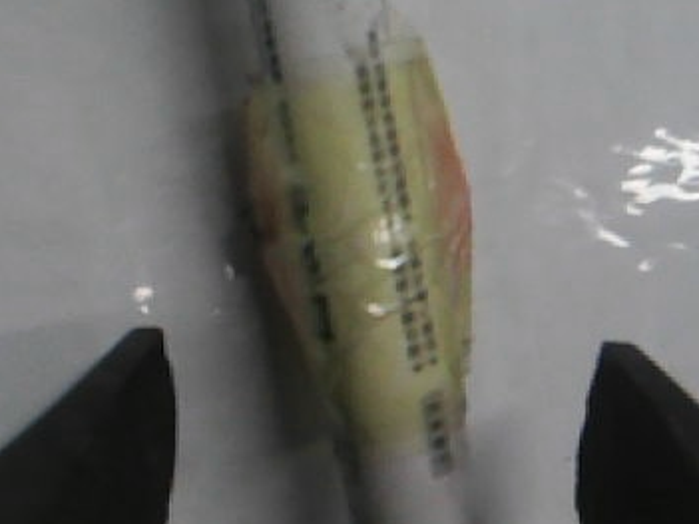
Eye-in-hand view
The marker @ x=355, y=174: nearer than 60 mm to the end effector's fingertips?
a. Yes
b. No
a.

